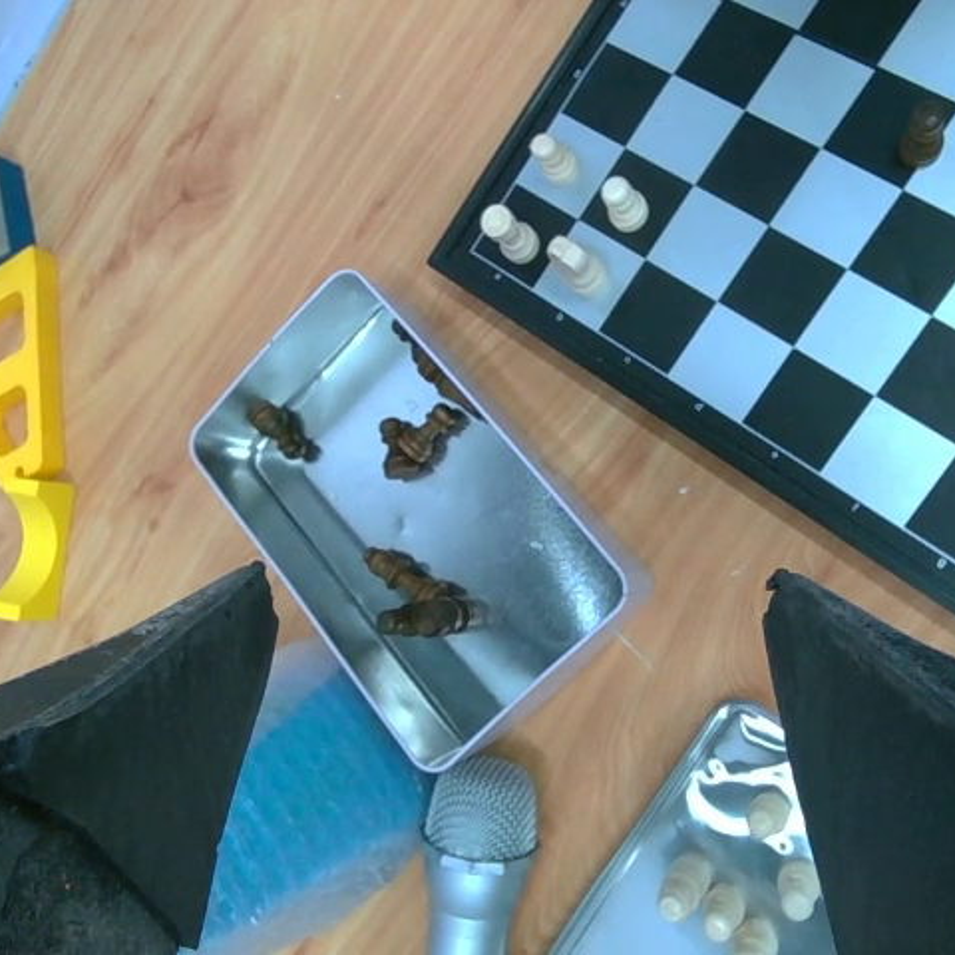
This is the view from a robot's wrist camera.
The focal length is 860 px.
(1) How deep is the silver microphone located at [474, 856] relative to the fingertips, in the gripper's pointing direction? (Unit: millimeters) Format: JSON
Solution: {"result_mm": 17}
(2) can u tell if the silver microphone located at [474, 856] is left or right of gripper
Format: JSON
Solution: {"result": "left"}
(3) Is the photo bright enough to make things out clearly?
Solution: Yes, the scene is brightly lit and most objects are easy to see, though some details are a little soft.
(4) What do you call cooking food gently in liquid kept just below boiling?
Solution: Simmering
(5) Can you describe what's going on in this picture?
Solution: Seen from above between two dark gripper fingers, a wooden surface holds a chessboard with a few pieces on it, metal containers with more chess pieces, a microphone, a blue item in clear plastic and a yellow plastic object.
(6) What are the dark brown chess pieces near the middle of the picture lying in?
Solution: A rectangular metal tin
